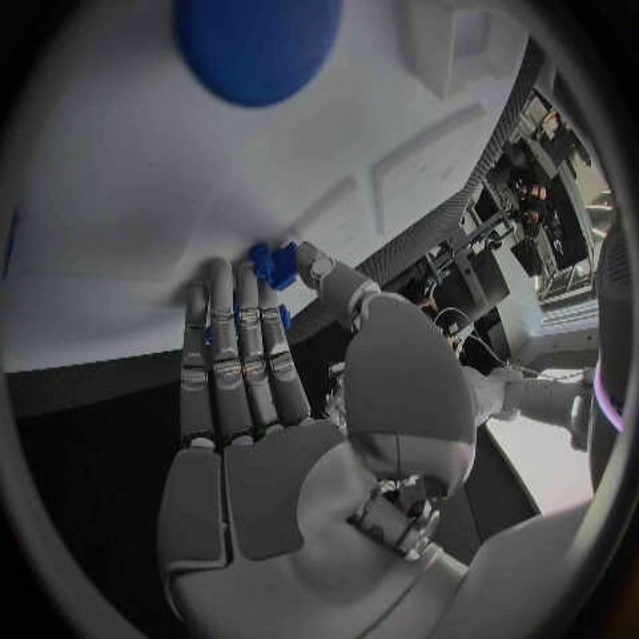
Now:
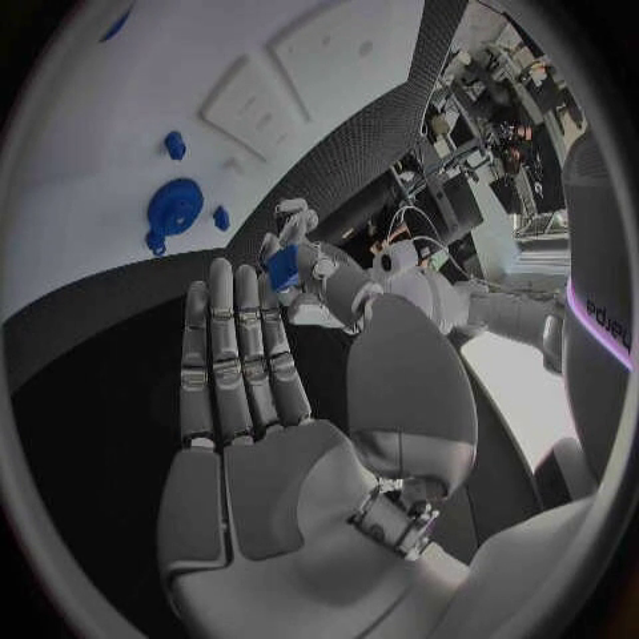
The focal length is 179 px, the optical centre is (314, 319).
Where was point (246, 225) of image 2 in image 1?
[297, 316]
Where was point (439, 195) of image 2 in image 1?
[467, 271]
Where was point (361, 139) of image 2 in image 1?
[412, 239]
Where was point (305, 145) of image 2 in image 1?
[368, 253]
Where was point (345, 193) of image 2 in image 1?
[385, 280]
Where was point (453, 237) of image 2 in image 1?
[480, 313]
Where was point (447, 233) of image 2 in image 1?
[475, 309]
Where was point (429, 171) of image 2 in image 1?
[457, 248]
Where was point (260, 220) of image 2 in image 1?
[309, 311]
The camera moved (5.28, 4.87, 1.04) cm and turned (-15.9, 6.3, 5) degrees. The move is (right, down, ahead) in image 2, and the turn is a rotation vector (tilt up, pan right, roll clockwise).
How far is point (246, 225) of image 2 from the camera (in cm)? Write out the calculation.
In image 1: (297, 316)
Lens distortion: too large to triangulate
Depth ~ 30.1 cm
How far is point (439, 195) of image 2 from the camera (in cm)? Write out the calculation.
In image 1: (467, 271)
Lens distortion: too large to triangulate
Depth ~ 80.0 cm
